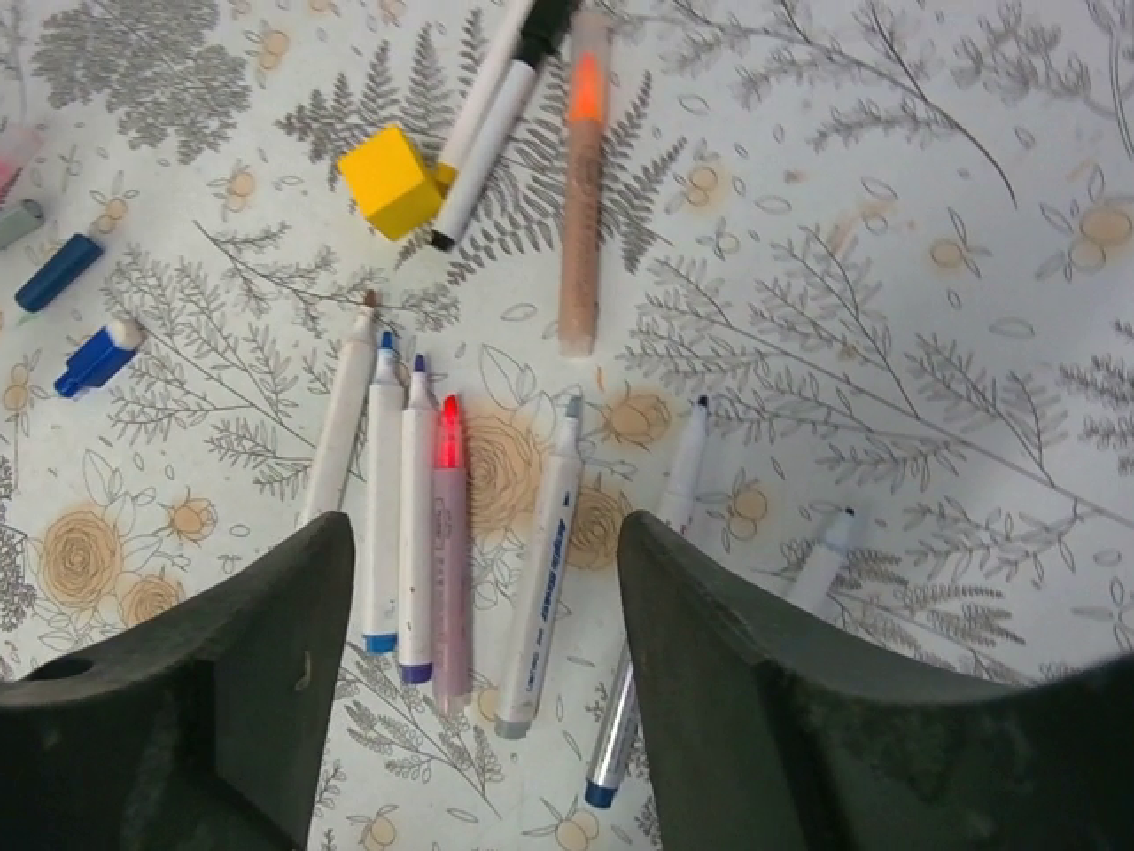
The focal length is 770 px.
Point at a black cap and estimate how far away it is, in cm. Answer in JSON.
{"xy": [534, 43], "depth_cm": 26.8}
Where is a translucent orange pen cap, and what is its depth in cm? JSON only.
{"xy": [598, 84], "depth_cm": 26.2}
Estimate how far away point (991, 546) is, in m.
0.22
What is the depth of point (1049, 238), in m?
0.23
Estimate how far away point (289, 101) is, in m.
0.30
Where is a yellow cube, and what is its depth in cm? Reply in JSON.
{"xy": [399, 199], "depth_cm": 26.1}
